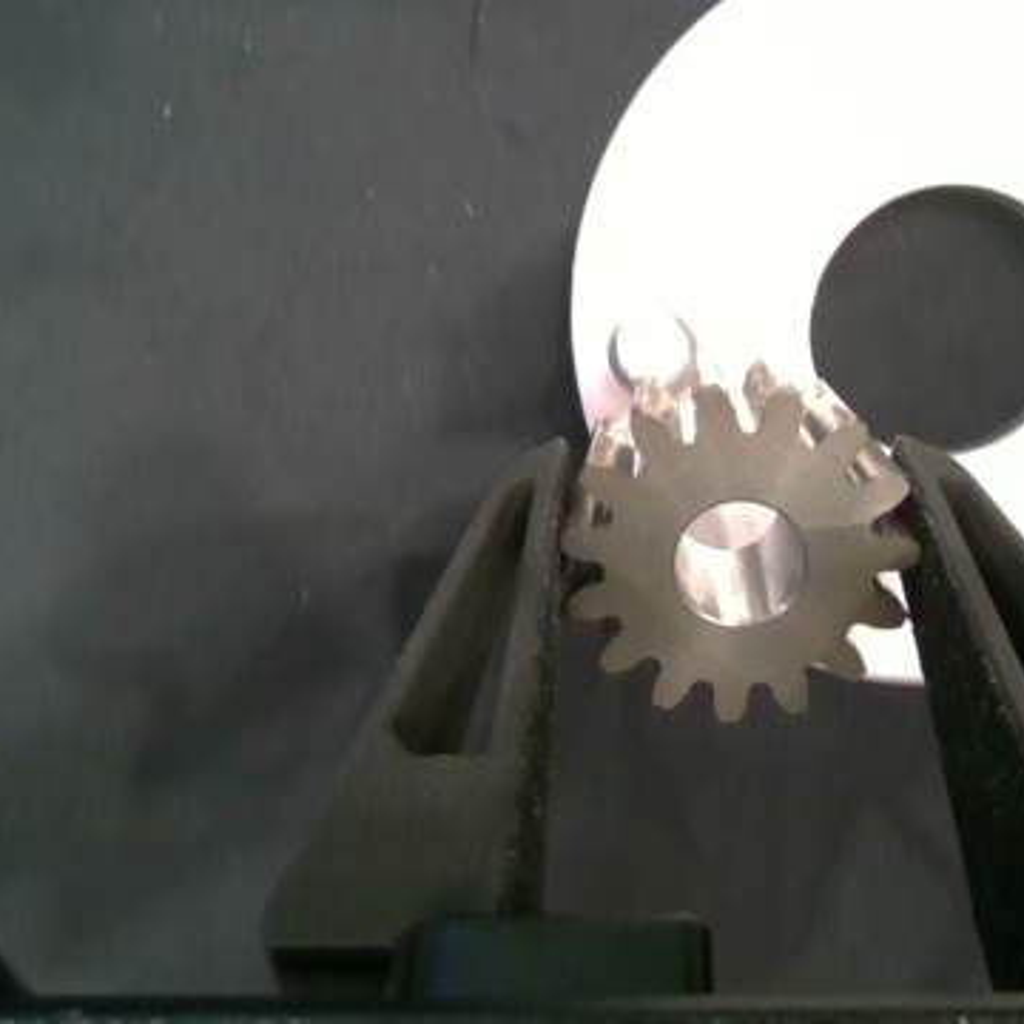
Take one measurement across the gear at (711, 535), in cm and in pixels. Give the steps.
Real span ≈ 3.6 cm
Edge pixels: (576, 505), (879, 574)
Span in the image = √((879 - 576)² + (574 - 505)²) = 311 px
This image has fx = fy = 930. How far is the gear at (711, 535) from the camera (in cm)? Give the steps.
Distance from the camera = focal length · real span / span in the image = 930 · 3.6 / 311 = 10.8 cm
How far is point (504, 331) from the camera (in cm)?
17.8
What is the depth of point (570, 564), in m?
0.113
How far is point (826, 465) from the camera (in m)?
0.103
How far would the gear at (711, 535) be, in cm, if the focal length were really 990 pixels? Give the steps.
Distance from the camera = focal length · real span / span in the image = 990 · 3.6 / 311 = 11.5 cm
